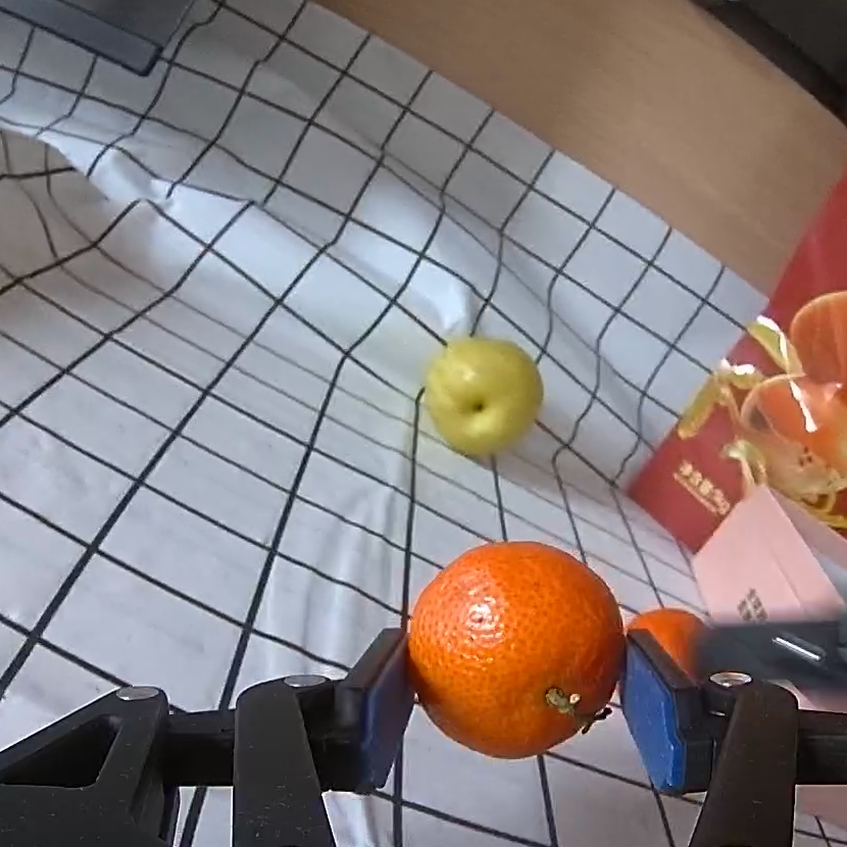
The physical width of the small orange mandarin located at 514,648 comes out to 40 mm.
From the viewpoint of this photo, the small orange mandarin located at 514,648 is 124 mm away.
